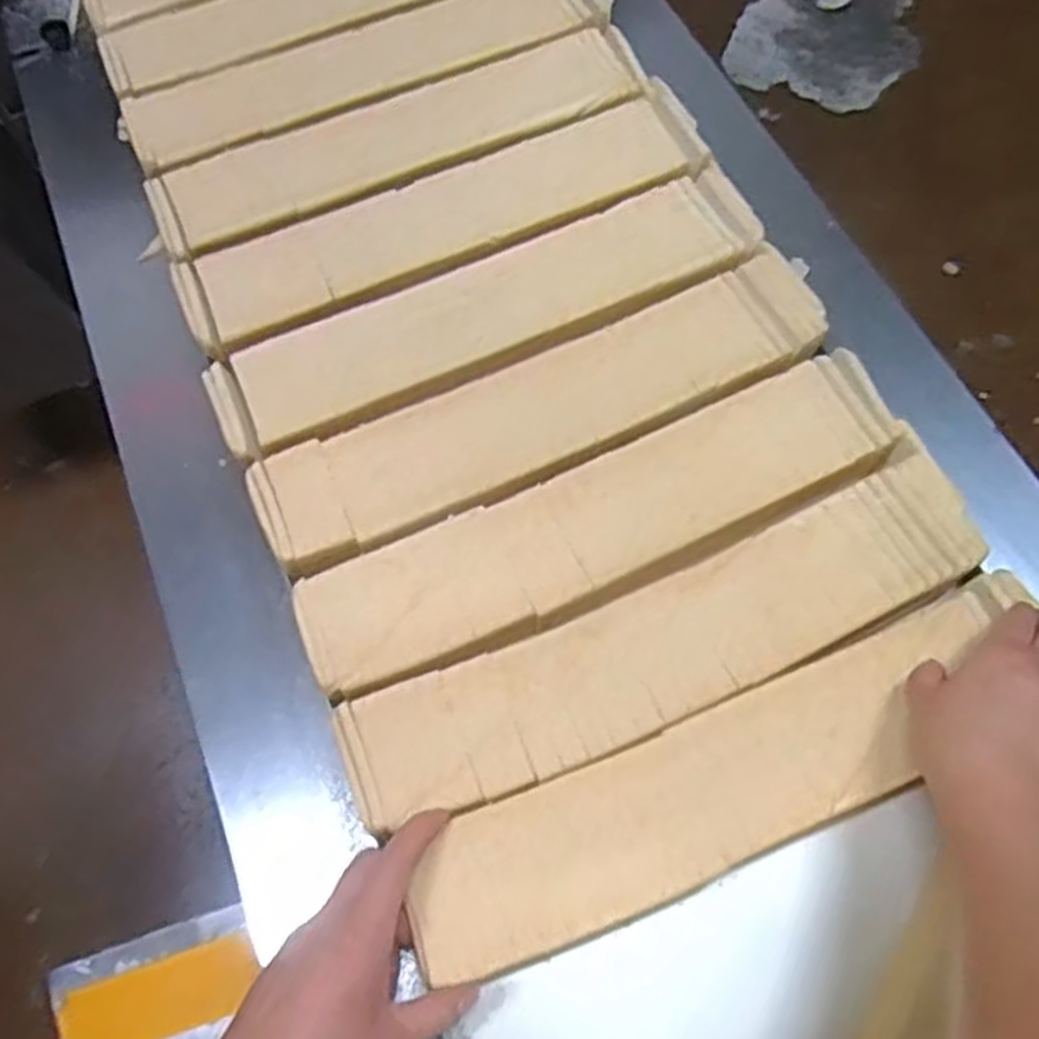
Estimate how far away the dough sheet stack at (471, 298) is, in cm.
61.2
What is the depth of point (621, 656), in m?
0.501
